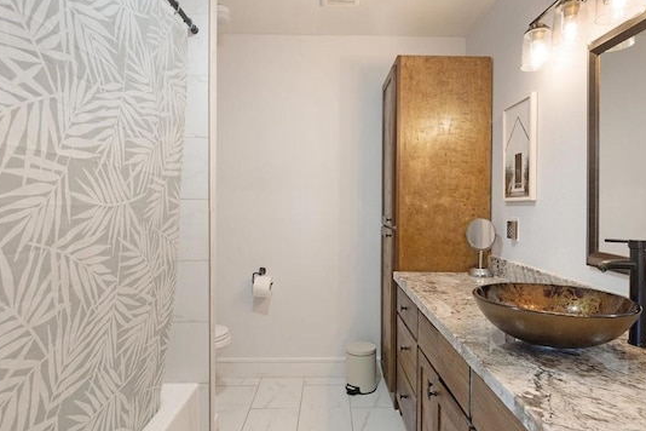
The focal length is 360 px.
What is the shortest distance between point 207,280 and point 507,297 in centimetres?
134

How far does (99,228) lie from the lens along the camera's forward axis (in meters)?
1.10

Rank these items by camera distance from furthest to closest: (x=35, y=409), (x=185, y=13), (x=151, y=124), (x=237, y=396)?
(x=237, y=396)
(x=185, y=13)
(x=151, y=124)
(x=35, y=409)

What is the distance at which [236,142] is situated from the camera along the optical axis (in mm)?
2612

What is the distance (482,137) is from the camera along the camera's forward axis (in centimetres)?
208

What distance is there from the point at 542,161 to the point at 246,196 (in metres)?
1.88

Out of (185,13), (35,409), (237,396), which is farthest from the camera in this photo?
(237,396)

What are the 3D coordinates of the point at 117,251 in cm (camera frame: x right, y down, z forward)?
(-67, 12, 119)

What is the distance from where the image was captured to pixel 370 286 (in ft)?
8.70

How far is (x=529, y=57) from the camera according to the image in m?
1.50

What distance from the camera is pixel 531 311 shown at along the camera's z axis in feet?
2.84

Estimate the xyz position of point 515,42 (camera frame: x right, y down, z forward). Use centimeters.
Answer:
(103, -92, 184)

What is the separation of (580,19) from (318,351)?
2.43 metres

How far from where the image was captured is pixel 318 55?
258cm

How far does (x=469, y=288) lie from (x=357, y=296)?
1.08 meters

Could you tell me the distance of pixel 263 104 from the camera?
8.52ft

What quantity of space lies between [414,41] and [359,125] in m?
0.74

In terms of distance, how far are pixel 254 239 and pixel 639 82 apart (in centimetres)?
224

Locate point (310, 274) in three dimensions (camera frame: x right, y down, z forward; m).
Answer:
(-0.09, 0.43, 2.65)

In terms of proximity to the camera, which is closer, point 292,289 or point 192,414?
point 192,414

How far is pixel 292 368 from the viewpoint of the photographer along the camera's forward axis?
2647mm

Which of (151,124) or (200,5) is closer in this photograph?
(151,124)

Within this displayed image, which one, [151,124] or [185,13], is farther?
[185,13]
